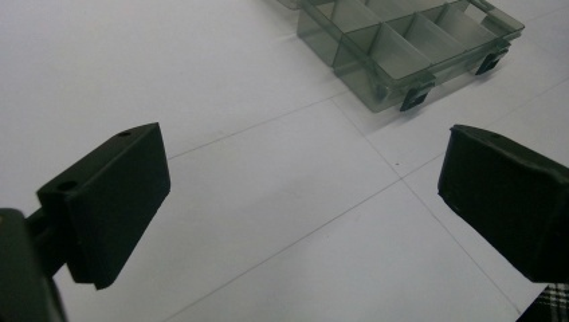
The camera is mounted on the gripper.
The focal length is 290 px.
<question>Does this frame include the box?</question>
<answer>Yes.</answer>
